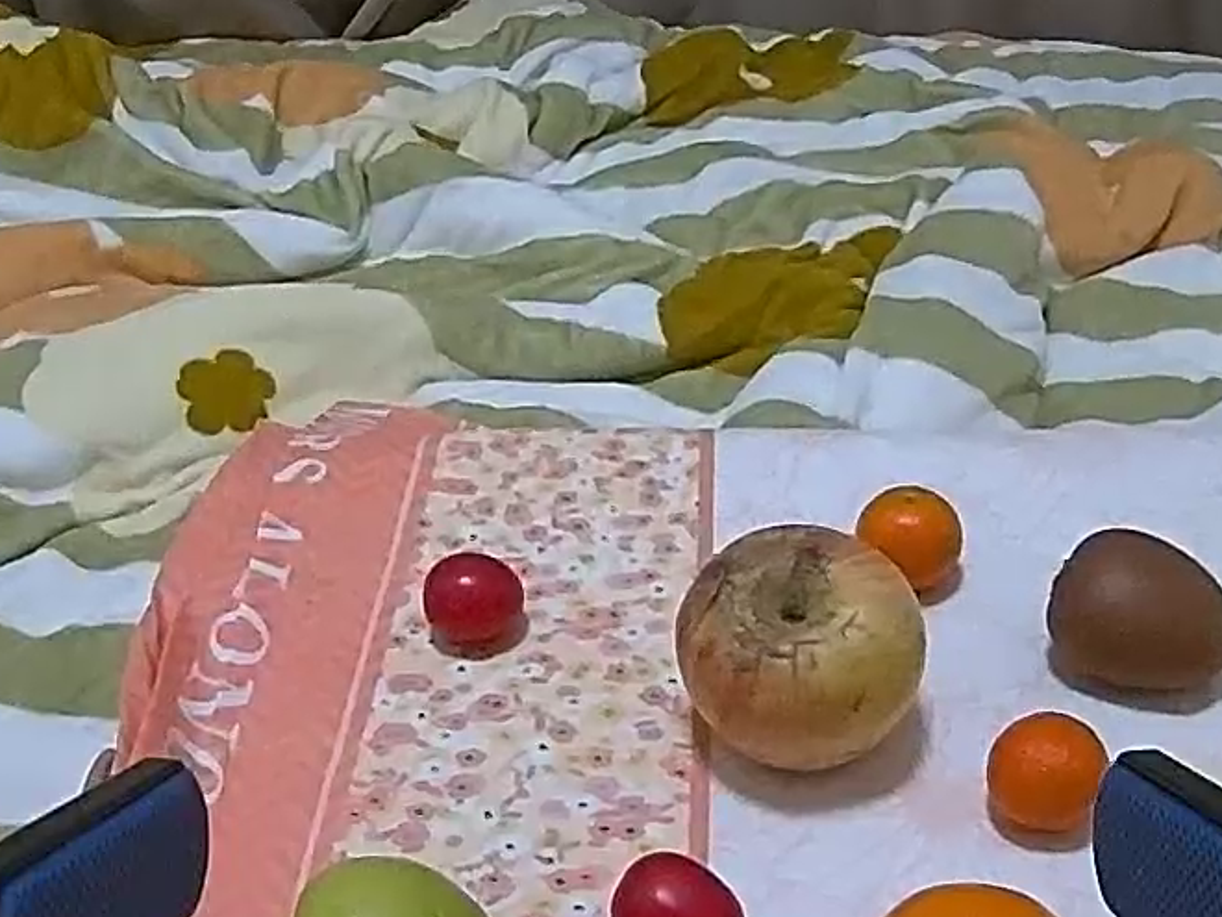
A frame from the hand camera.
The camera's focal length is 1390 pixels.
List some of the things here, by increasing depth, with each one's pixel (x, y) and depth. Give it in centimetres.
orange fruit: [1045, 773], 37.3 cm
yellow onion: [802, 647], 37.8 cm
red radish: [473, 601], 44.9 cm
orange fruit: [915, 527], 46.4 cm

